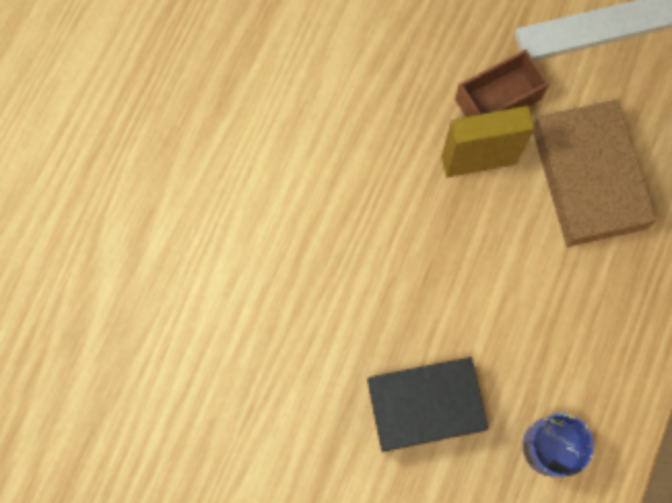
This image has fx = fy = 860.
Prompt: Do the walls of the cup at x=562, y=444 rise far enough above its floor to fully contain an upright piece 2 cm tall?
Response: yes

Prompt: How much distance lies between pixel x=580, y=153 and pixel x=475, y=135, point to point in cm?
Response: around 11 cm

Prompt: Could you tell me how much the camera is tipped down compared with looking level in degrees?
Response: around 75°

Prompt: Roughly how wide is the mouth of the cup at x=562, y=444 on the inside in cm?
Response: around 4 cm

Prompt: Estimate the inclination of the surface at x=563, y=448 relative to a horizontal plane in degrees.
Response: around 0°

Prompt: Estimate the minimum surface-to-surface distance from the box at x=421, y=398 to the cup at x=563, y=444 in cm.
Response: around 3 cm

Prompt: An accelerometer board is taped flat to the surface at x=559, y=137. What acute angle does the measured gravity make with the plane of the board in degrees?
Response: around 90°

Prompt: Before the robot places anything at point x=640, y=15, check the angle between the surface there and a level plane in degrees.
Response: around 0°

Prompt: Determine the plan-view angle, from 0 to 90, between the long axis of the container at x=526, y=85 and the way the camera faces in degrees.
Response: around 65°

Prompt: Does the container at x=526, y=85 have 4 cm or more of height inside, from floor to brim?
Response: no

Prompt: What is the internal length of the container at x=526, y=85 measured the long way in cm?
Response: around 6 cm

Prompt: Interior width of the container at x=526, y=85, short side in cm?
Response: around 3 cm

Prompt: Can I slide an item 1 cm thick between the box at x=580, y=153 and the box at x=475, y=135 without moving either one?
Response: yes

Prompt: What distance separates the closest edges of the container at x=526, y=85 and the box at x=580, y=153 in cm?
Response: around 2 cm

